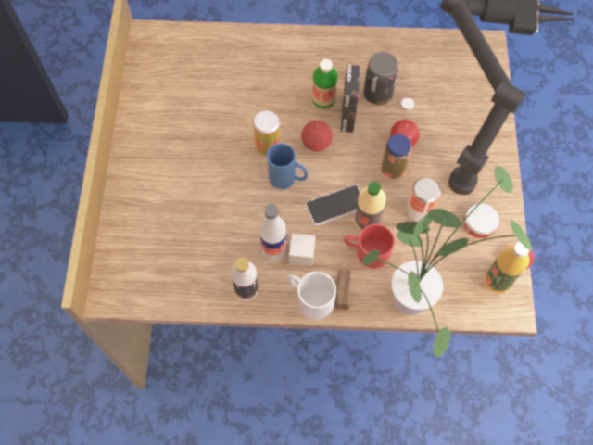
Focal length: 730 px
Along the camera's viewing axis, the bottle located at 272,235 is 1.6 m out.
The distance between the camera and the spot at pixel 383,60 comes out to 1.9 m.
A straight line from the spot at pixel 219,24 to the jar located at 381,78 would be 0.5 m long.
